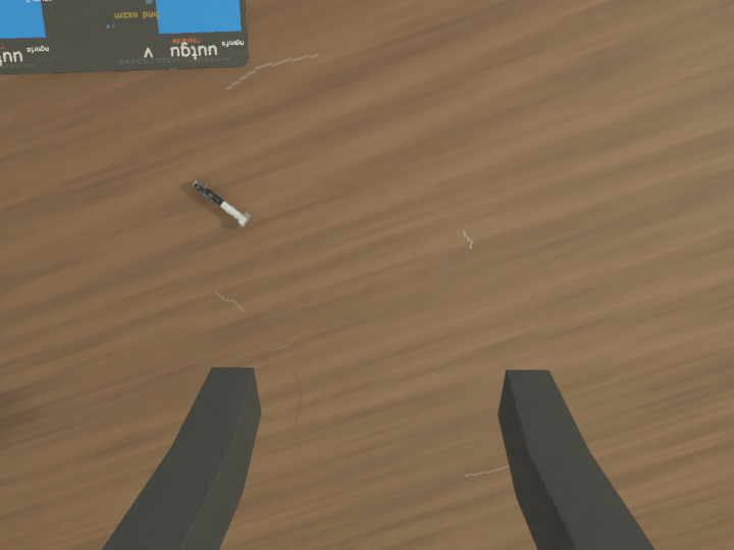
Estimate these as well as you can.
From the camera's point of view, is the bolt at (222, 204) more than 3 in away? Yes
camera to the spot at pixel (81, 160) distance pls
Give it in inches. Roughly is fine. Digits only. 7
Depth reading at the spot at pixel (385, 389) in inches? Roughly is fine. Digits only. 8
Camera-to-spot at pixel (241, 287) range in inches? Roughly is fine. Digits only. 8
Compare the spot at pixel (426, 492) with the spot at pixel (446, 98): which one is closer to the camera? spot at pixel (446, 98)
